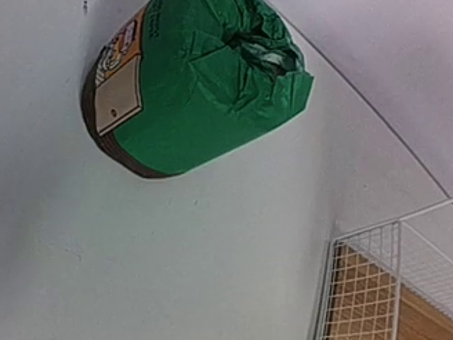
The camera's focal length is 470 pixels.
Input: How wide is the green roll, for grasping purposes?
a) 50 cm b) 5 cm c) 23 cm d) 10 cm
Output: d
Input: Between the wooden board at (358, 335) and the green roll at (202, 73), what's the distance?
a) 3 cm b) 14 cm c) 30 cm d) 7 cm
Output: c
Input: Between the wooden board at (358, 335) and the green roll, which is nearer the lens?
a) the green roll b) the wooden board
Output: a
